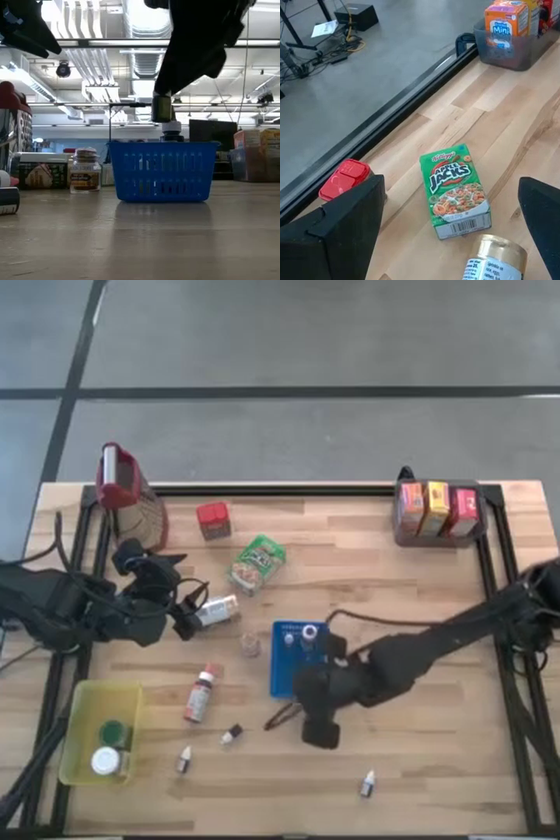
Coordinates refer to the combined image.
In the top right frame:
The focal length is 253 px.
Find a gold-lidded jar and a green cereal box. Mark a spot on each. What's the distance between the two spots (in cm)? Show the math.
Gold-lidded jar: pixel (494, 260), depth ≈ 25.3 cm
Green cereal box: pixel (455, 190), depth ≈ 33.6 cm
Gap across the image ≈ 6.3 cm
Depth gap = 33.6 − 25.3 = 8.3 cm
Straight-line distance = √(gap across the image² + depth gap²) = √(6.3² + 8.3²) = 10.4 cm
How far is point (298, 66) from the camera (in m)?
2.98
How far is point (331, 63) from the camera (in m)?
3.06
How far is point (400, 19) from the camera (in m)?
3.52
